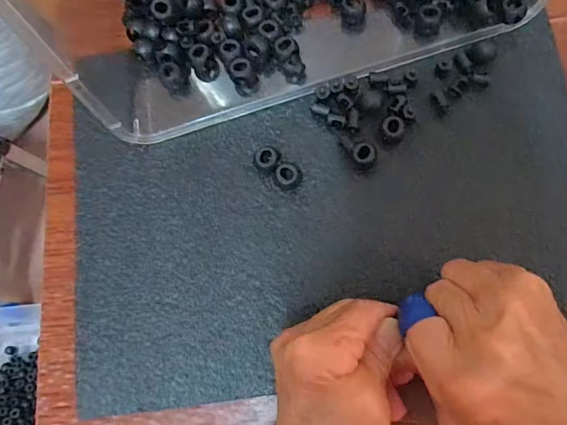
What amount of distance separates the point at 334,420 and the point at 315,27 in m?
0.259

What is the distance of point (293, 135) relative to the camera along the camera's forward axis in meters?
0.299

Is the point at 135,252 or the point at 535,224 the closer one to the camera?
the point at 535,224

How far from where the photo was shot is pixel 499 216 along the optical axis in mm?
274

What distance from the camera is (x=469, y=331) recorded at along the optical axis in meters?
0.189

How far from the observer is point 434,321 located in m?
0.206

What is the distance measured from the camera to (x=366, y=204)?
284mm

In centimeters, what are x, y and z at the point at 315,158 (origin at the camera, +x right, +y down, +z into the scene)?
(2.1, -3.6, 29.3)

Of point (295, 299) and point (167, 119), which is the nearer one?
point (295, 299)

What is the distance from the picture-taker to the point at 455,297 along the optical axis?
0.211 metres

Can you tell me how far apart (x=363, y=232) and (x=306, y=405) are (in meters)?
0.120

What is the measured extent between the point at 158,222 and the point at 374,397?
17.9 centimetres

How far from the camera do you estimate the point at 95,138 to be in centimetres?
31.3

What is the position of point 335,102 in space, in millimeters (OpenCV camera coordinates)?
(35, -73, 292)

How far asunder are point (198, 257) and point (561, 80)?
26.8cm

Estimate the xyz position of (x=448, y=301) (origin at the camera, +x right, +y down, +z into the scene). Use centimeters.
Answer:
(8.1, 4.3, 21.3)

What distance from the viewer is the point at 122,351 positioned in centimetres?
28.0

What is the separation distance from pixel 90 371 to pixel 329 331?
0.166m

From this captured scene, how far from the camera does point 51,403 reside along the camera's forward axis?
29.2 cm

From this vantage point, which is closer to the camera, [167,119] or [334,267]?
[334,267]

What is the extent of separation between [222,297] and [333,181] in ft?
0.340
